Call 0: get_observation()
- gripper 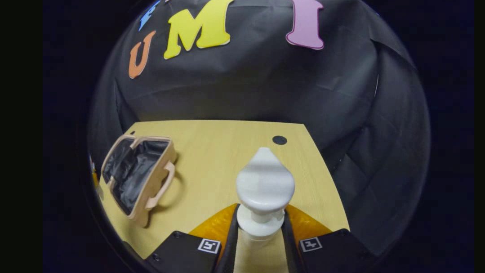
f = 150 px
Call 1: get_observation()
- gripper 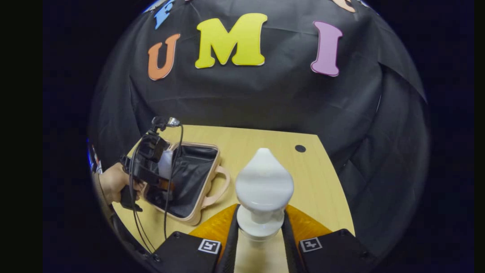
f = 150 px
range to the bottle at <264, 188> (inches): 3.0
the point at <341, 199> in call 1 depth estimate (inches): 15.3
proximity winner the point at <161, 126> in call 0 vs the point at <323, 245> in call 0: point at <323, 245> in call 0
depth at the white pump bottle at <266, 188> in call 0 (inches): 3.0
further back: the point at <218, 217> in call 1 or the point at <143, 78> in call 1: point at <143, 78> in call 1
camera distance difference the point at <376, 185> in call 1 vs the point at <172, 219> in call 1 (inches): 8.6
